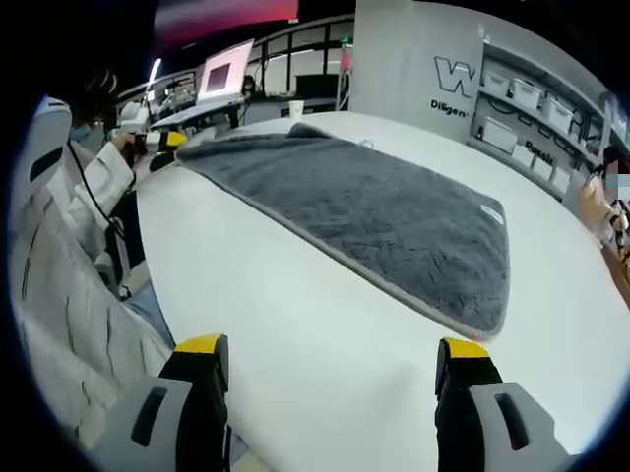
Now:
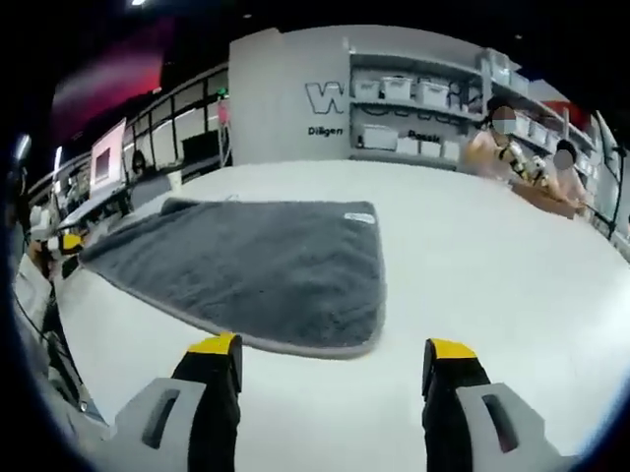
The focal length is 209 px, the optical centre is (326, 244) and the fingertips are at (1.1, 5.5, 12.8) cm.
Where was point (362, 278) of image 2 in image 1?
[494, 273]
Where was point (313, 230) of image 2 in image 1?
[454, 208]
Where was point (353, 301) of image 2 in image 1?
[489, 291]
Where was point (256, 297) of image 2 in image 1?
[407, 253]
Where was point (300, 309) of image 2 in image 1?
[449, 281]
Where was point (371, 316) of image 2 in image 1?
[497, 310]
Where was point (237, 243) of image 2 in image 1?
[380, 191]
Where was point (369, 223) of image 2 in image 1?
[499, 223]
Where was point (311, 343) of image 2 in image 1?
[455, 317]
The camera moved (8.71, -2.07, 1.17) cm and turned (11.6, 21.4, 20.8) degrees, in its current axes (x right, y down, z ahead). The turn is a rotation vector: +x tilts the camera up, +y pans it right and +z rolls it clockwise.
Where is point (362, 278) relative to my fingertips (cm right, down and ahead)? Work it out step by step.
In image 1: (494, 273)
Lens distortion: too large to triangulate
Depth by eye ≈ 23.3 cm
Right of the camera = (x - centre x) × depth / focal length = (362 - 326) × 23.3 / 209 = 4.0 cm
Down from the camera = (y - centre y) × depth / focal length = (278 - 244) × 23.3 / 209 = 3.8 cm
Offset = (right, down, depth) - fingertips = (4.0, 3.8, 23.3) - (1.1, 5.5, 12.8) = (2.9, -1.7, 10.5) cm
Would closing now pinch that exact spot? no
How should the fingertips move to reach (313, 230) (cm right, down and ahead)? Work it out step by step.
In image 1: (454, 208)
Lens distortion: too large to triangulate
Depth by eye ≈ 33.7 cm
Right of the camera = (x - centre x) × depth / focal length = (313 - 326) × 33.7 / 209 = -2.1 cm
Down from the camera = (y - centre y) × depth / focal length = (230 - 244) × 33.7 / 209 = -2.3 cm
Offset = (right, down, depth) - fingertips = (-2.1, -2.3, 33.7) - (1.1, 5.5, 12.8) = (-3.2, -7.8, 20.9) cm
Would closing now pinch that exact spot? no
